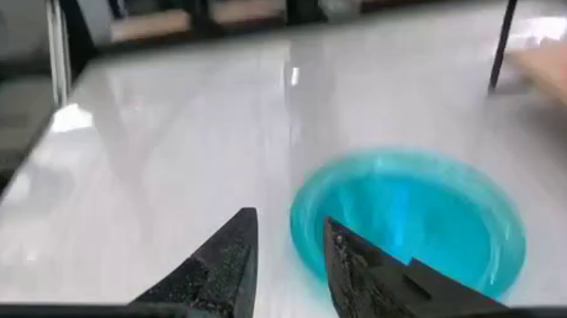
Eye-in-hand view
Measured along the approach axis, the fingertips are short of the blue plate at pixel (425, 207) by 17.5 cm.
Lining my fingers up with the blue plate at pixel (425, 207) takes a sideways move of 12.6 cm right.
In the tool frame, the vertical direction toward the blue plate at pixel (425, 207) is down.
